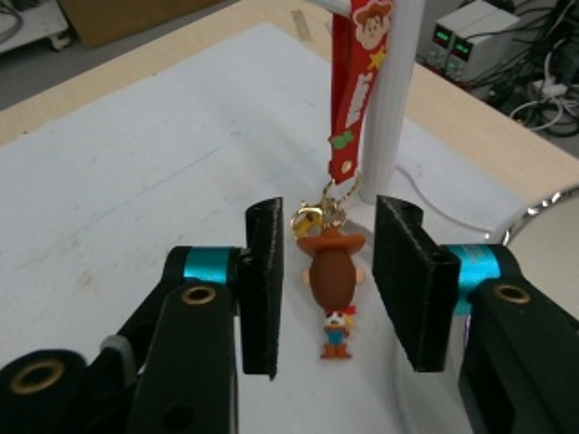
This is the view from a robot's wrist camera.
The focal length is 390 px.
closer to camera (the red strap near (353, 89) vs the spot at pixel (455, 105)) = the red strap near (353, 89)
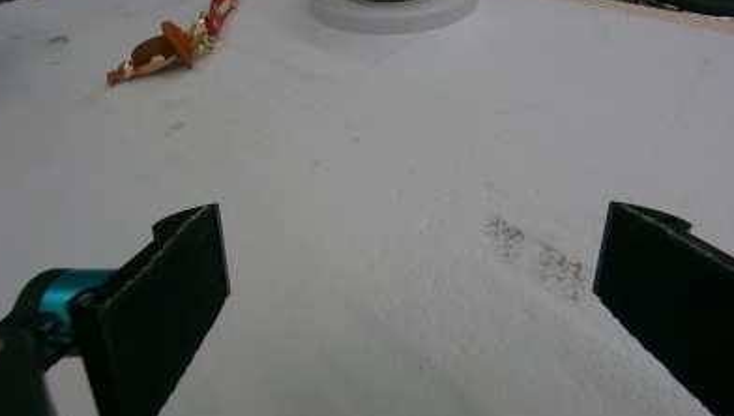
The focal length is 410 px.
closer to camera (the spot at pixel (293, 12) vs the keychain near (161, 51)) = the keychain near (161, 51)
